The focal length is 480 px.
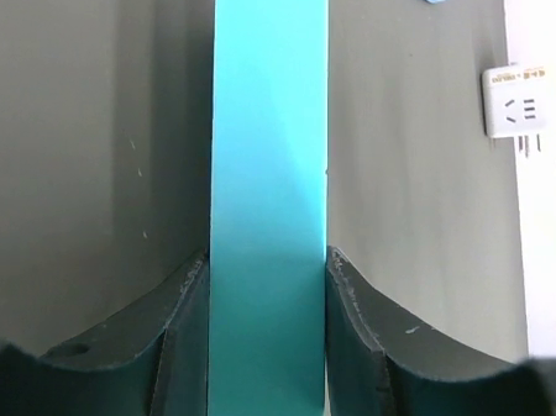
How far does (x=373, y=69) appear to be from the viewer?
0.246 meters

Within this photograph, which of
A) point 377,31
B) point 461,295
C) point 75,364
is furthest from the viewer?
point 461,295

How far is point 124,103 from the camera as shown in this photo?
0.133m

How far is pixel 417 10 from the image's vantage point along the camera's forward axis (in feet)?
0.945

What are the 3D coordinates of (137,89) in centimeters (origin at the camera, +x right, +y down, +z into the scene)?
(-4.0, -3.4, 13.7)

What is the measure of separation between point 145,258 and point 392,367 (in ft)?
0.309

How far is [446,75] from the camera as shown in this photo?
32.5 centimetres

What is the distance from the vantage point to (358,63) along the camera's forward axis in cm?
23.4

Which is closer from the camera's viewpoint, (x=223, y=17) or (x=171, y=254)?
(x=223, y=17)

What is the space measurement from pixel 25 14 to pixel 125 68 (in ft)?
0.094

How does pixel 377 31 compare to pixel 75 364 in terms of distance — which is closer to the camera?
pixel 75 364

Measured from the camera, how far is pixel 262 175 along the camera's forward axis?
4.84 inches

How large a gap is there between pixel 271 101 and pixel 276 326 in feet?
0.188

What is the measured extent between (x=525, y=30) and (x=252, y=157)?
50.9 cm

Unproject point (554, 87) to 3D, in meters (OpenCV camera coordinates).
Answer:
(0.216, -0.095, 0.379)

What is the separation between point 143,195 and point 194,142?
0.085ft

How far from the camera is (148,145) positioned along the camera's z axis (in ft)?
0.460

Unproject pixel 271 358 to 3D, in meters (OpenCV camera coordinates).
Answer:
(-0.002, 0.038, 0.124)

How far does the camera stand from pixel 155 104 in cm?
14.2

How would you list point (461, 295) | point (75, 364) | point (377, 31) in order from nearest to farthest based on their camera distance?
point (75, 364) < point (377, 31) < point (461, 295)

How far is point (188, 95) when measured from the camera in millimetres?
152

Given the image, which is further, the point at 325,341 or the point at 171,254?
the point at 171,254

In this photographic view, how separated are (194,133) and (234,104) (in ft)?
0.114
